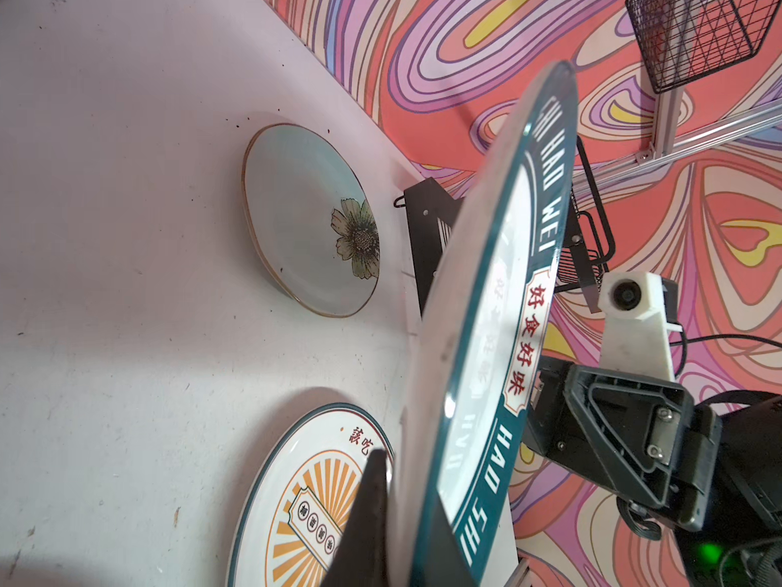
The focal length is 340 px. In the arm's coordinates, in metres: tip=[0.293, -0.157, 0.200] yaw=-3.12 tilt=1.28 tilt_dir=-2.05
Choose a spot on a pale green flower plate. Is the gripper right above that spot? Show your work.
Pale green flower plate: at (305, 200)
Where the gripper would land: (97, 481)
Gap right in the picture ≈ 0.099 m
Gap up in the picture ≈ 0.254 m
Picture right, in the arm's axes = (cos(yaw), sin(yaw)) = (cos(-3.12), sin(-3.12)) = (-1.000, -0.022)
Picture up, in the arm's axes = (-sin(yaw), cos(yaw)) = (0.022, -1.000)
Move = gap right * picture right + gap up * picture up = 0.099 * (-1.000, -0.022) + 0.254 * (0.022, -1.000) = (-0.093, -0.256) m
Goal = tip + move = (0.293, -0.157) + (-0.093, -0.256) = (0.200, -0.413) m
Length of the move = sqrt((-0.093)^2 + (-0.256)^2) = 0.272 m
Lined up (within 0.02 m)? 0.272 >= 0.02, so no
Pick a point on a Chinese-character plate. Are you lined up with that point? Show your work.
Chinese-character plate: at (295, 516)
Where the gripper would land: (97, 481)
Gap right in the picture ≈ 0.142 m
Gap up in the picture ≈ -0.021 m
Picture right, in the arm's axes = (cos(yaw), sin(yaw)) = (cos(-3.12), sin(-3.12)) = (-1.000, -0.022)
Picture up, in the arm's axes = (-sin(yaw), cos(yaw)) = (0.022, -1.000)
Move = gap right * picture right + gap up * picture up = 0.142 * (-1.000, -0.022) + (-0.021) * (0.022, -1.000) = (-0.142, 0.018) m
Goal = tip + move = (0.293, -0.157) + (-0.142, 0.018) = (0.151, -0.139) m
Length of the move = sqrt((-0.142)^2 + 0.018^2) = 0.143 m
Lined up (within 0.02 m)? 0.143 >= 0.02, so no
